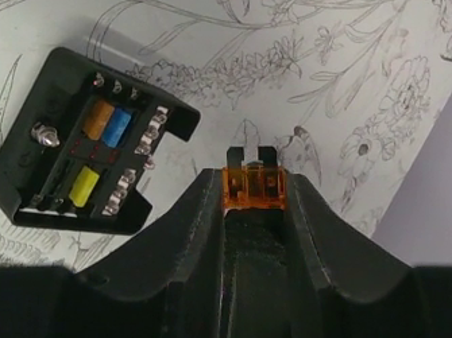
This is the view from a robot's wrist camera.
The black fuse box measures 0.076 metres across.
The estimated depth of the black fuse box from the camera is 0.261 metres.
